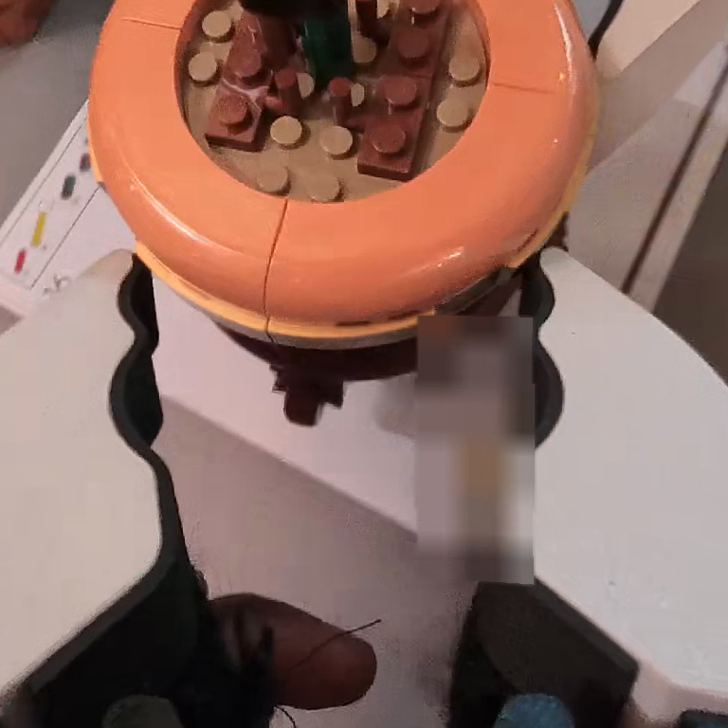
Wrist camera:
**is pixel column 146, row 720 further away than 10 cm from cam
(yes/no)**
no

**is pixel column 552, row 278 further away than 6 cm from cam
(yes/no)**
yes

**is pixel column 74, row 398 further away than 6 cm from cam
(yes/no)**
yes

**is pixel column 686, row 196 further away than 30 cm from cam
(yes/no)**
no

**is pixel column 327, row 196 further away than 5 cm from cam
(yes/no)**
yes

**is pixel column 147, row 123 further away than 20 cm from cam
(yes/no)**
no

